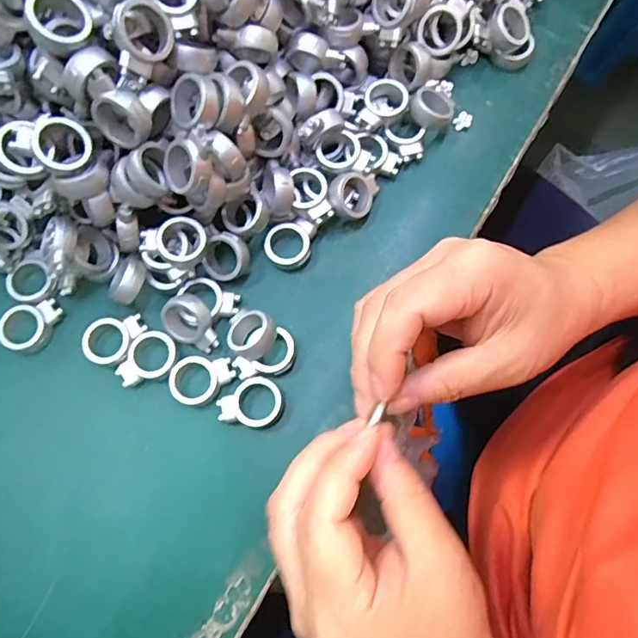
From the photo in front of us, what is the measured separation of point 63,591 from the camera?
0.817ft

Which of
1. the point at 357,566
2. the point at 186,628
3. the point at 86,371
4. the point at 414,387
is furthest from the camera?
the point at 86,371

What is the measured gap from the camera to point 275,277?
0.29m

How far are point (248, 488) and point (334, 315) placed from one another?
0.10 metres

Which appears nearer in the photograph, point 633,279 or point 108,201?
point 633,279

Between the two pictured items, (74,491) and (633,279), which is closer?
(633,279)

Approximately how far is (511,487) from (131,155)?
0.30 meters

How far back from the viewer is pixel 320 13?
271mm

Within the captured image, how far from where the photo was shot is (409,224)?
29.4 centimetres

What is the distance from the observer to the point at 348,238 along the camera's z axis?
0.29m

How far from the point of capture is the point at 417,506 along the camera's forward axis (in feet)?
0.63

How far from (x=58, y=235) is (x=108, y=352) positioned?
0.07 metres

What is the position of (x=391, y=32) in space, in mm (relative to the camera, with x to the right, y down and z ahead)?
(41, -163, 283)

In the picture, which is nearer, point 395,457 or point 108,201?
point 395,457

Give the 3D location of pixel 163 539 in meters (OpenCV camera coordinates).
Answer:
(-0.080, 0.113, 0.252)

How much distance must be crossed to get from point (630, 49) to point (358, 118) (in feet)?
3.22

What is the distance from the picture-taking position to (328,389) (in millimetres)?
270

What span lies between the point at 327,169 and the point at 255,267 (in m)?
0.07

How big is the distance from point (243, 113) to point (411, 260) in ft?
0.40

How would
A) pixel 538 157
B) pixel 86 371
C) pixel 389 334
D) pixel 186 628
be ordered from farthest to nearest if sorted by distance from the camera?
pixel 538 157
pixel 86 371
pixel 186 628
pixel 389 334

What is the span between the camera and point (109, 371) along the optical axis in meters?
0.27

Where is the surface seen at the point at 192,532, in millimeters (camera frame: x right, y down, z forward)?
(-65, 110, 253)

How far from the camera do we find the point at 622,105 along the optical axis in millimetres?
1055
